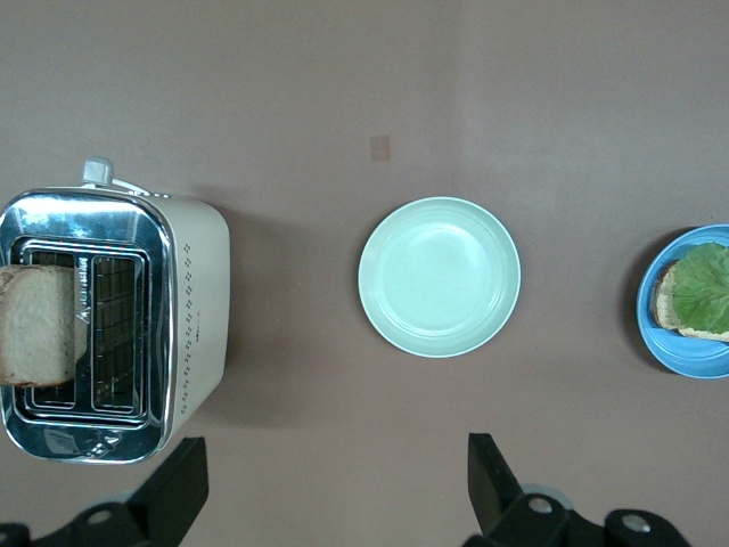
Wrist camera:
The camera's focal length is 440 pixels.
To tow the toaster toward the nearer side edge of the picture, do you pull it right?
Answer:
no
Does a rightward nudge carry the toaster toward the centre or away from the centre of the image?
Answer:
toward the centre
